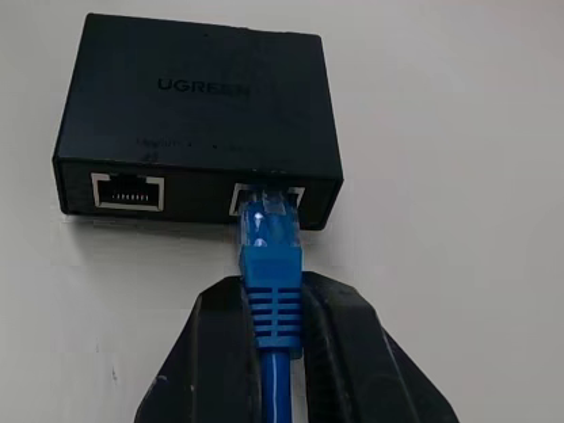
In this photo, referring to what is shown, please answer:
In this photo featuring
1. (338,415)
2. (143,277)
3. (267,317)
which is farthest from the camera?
(143,277)

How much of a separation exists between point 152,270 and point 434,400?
70 millimetres

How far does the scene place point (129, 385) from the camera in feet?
0.325

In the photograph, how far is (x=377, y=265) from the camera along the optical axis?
13.2 centimetres

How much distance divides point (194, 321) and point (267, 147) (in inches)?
1.76

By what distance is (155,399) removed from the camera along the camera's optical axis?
6.3 cm

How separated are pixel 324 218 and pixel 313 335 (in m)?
0.045

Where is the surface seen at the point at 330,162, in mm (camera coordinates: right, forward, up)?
(10, 111, 10)

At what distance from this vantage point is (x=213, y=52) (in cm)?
11.8

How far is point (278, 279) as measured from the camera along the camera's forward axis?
9.5cm

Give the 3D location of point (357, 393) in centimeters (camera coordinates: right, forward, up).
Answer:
(0.9, 6.4, -2.2)

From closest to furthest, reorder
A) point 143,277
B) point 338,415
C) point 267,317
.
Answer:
point 338,415 → point 267,317 → point 143,277

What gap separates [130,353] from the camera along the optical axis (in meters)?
0.103

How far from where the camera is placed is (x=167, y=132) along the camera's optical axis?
10.4cm

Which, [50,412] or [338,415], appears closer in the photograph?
[338,415]

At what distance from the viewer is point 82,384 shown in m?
0.097

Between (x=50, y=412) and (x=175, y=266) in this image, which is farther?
(x=175, y=266)

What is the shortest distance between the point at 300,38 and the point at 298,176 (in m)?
0.040

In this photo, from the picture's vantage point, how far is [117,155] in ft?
0.329

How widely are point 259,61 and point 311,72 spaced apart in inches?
0.46

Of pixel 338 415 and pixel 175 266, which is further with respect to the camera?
pixel 175 266

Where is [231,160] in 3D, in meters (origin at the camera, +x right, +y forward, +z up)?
(-0.010, 0.104, 0.010)

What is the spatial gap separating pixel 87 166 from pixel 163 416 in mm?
57
